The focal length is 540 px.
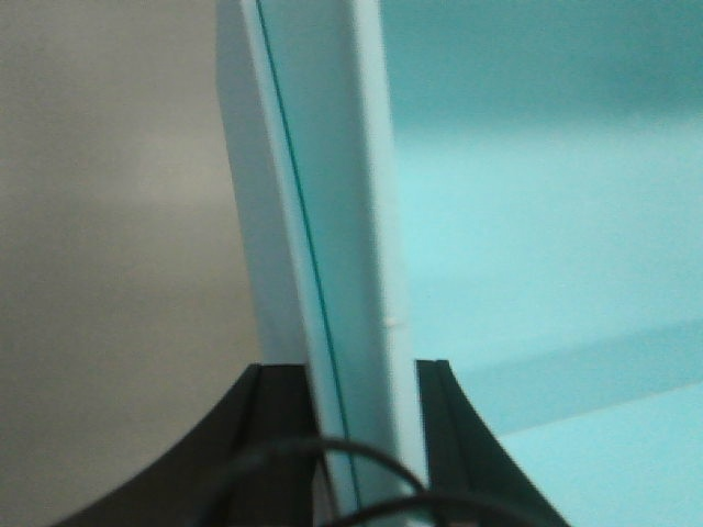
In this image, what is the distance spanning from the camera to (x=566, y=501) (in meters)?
0.21

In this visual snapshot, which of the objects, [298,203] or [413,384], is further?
[298,203]

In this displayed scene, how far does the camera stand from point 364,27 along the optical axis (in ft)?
0.23

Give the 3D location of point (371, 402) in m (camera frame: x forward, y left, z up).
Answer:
(0.079, -0.005, -0.024)

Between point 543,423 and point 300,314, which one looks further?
point 543,423

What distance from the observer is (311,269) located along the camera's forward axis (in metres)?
0.10

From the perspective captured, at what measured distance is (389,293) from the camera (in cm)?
7.3

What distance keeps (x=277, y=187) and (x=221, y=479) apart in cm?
6.0

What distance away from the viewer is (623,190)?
229 mm

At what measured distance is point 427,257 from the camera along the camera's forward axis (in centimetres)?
21.4

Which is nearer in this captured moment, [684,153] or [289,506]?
[289,506]

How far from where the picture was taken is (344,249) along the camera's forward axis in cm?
8.6

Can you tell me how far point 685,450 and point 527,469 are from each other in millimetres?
65

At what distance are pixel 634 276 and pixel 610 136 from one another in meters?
0.06

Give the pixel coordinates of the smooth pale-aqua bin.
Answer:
(527, 220)

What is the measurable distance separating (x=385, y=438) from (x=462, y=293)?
147mm

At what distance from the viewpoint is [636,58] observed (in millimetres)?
237

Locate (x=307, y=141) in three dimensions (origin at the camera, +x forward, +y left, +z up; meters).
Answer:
(0.097, 0.006, 0.018)
